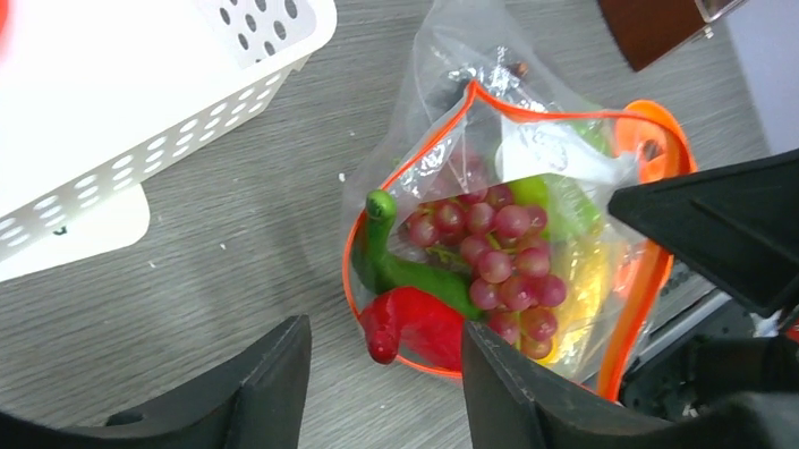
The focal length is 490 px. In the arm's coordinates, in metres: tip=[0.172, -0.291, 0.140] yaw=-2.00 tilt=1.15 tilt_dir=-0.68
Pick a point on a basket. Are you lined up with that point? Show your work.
Basket: at (120, 79)
Going straight down, the gripper lands at: (269, 353)
Error right in the image: about -0.082 m
Error up in the image: about 0.129 m
Image right, in the arm's axes = (cos(yaw), sin(yaw)) = (cos(-2.00), sin(-2.00)) = (-0.416, -0.909)
Image up, in the arm's axes = (-sin(yaw), cos(yaw)) = (0.909, -0.416)
Move = error right * image right + error up * image up = -0.082 * (-0.416, -0.909) + 0.129 * (0.909, -0.416) = (0.151, 0.021) m
Goal = tip + move = (0.172, -0.291) + (0.151, 0.021) = (0.323, -0.270) m
Length of the move = sqrt(0.151^2 + 0.021^2) = 0.152 m
Lined up (within 0.02 m)? 0.152 >= 0.02, so no
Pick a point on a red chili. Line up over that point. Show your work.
Red chili: at (407, 320)
Going straight down, the gripper lands at: (269, 353)
Error right in the image: about 0.023 m
Error up in the image: about 0.007 m
Image right, in the arm's axes = (cos(yaw), sin(yaw)) = (cos(-2.00), sin(-2.00)) = (-0.416, -0.909)
Image up, in the arm's axes = (-sin(yaw), cos(yaw)) = (0.909, -0.416)
Move = error right * image right + error up * image up = 0.023 * (-0.416, -0.909) + 0.007 * (0.909, -0.416) = (-0.003, -0.024) m
Goal = tip + move = (0.172, -0.291) + (-0.003, -0.024) = (0.169, -0.315) m
Length of the move = sqrt((-0.003)^2 + (-0.024)^2) = 0.024 m
Lined up before the move (within 0.02 m)? 0.024 >= 0.02, so no
